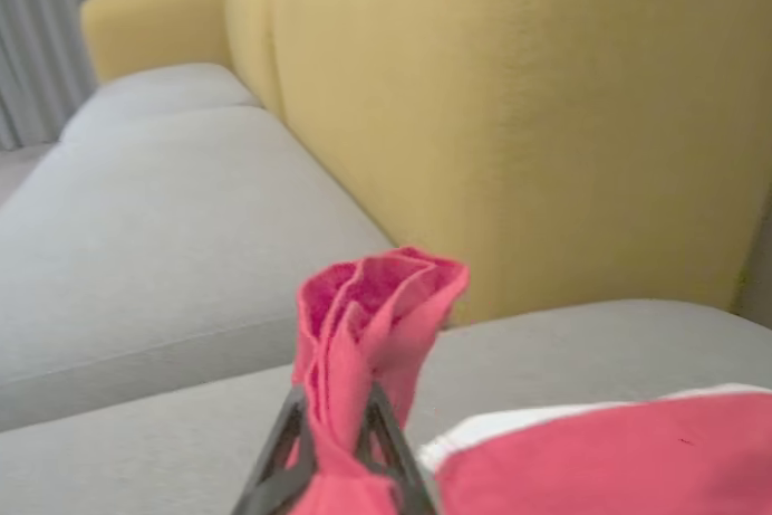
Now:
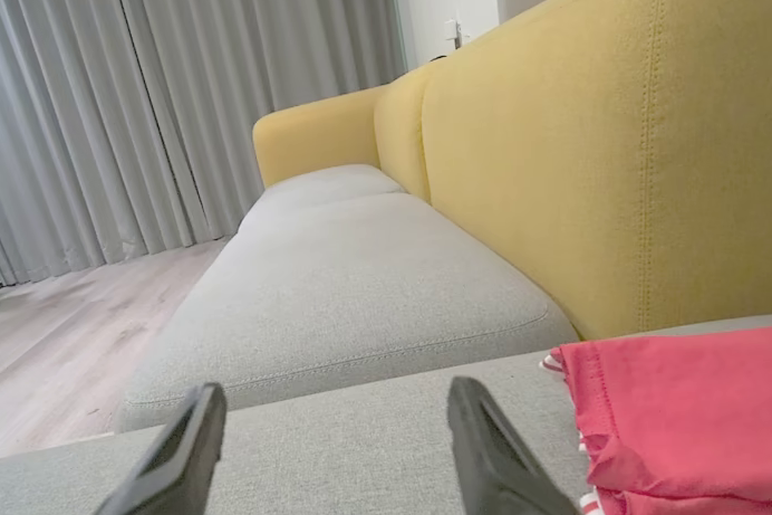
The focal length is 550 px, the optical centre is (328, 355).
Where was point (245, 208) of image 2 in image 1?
[75, 106]
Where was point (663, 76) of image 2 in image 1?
[534, 14]
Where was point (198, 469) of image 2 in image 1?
on the gripper
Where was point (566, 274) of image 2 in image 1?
[419, 234]
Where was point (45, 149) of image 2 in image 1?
out of view
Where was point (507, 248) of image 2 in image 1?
[360, 190]
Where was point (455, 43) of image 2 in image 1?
out of view
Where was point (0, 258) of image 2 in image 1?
out of view
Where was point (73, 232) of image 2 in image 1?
out of view
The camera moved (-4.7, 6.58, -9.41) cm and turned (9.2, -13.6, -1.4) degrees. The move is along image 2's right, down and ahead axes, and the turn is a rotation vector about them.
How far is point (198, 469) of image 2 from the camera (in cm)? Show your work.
Match in image 1: it moves with the camera, so can't triangulate
Estimated depth: about 9.1 cm
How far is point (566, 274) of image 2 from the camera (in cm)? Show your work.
Match in image 1: (419, 234)
Lens distortion: small
Corrected for the turn = (419, 234) rotated by (-9.2, 13.6, 1.4) degrees = (560, 323)
Shift in y = 323 - 274 = 49 px
Pixels from centre = 323 - 355 = -32 px
Depth = (focal length * move down - pixels from centre * move ahead) / shift = (550 * 6.58 - (-32) * (-9.41)) / 49 = (3619 - 301.12) / 49 = 3317.88 / 49 = 67.7 cm
